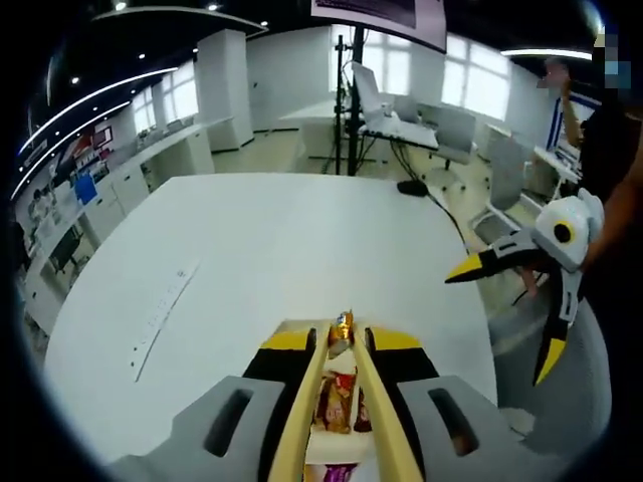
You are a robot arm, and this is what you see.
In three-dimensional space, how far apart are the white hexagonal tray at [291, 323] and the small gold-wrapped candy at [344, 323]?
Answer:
18.2 cm
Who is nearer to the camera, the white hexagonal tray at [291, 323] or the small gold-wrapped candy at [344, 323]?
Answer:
the small gold-wrapped candy
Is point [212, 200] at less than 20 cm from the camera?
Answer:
no
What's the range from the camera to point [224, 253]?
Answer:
41.7 cm
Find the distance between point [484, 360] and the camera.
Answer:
23.2 cm
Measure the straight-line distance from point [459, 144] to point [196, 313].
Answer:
280.4 cm
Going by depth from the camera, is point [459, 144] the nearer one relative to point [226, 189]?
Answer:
no
